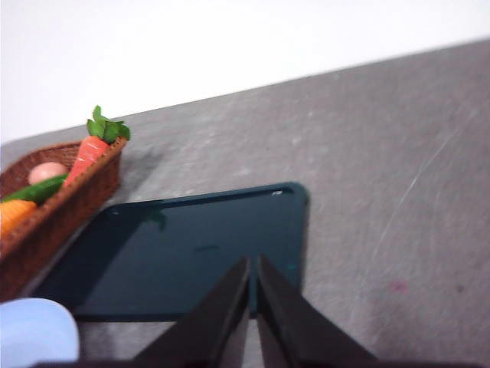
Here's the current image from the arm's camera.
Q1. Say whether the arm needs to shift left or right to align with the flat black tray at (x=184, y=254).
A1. Left.

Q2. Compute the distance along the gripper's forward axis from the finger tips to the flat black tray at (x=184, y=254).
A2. 184 mm.

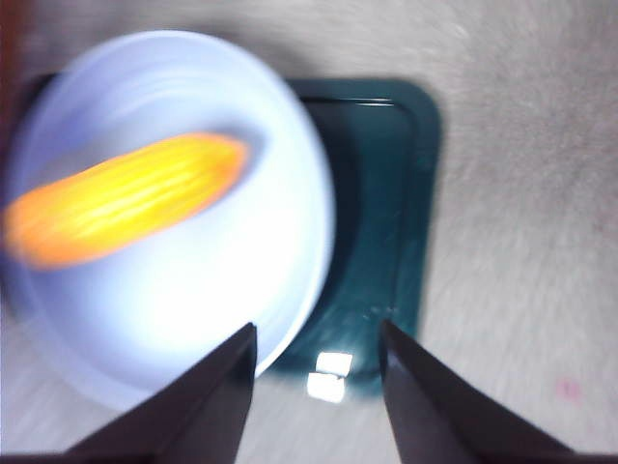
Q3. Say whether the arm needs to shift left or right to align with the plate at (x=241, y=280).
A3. Left.

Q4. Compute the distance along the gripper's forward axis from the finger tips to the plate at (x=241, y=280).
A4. 114 mm.

